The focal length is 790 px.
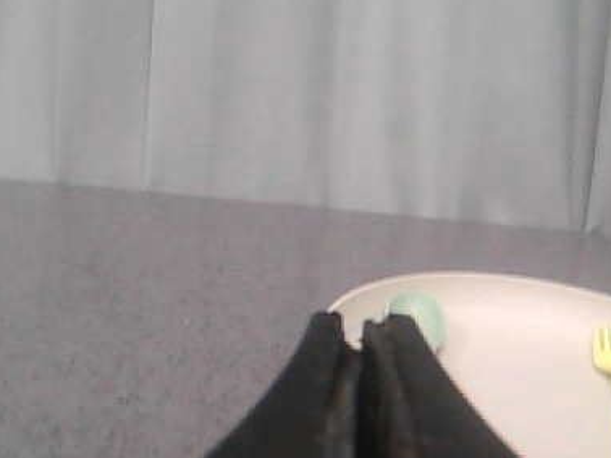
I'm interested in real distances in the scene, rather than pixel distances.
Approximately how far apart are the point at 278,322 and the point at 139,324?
82mm

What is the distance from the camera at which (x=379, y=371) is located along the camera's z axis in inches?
3.73

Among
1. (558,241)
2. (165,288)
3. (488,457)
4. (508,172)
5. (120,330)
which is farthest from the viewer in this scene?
(508,172)

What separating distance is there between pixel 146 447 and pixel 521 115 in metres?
0.540

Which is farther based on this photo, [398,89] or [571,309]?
[398,89]

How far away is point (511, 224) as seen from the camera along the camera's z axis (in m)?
0.793

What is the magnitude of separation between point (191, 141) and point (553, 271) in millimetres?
364

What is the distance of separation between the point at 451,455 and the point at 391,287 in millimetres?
413

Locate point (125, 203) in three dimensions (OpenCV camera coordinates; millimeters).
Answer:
(-167, -25, 759)

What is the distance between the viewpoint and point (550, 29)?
2.439 ft

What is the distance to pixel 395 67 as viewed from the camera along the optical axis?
0.763 m

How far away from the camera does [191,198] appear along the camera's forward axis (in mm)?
792

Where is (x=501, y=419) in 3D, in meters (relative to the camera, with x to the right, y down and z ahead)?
(0.098, 0.095, 0.395)

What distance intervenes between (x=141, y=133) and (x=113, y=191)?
0.209ft

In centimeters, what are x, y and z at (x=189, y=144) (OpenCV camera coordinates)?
(-11.2, -8.2, 78.5)

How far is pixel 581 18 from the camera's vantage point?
748 mm

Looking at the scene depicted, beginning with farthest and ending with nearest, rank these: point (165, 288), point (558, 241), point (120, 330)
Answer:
point (558, 241) → point (165, 288) → point (120, 330)

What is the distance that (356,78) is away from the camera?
76.6 cm

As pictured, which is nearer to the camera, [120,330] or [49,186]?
[120,330]

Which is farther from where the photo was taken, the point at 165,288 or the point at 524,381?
the point at 165,288

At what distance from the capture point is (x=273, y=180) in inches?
31.22

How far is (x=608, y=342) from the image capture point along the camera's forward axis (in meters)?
0.465

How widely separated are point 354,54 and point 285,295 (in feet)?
1.006
